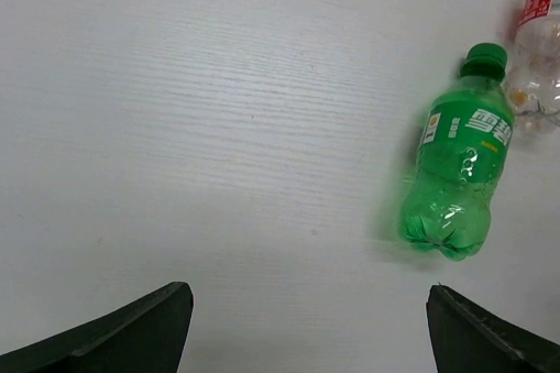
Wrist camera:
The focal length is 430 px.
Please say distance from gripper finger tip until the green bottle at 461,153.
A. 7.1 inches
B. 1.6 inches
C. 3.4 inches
A. 7.1 inches
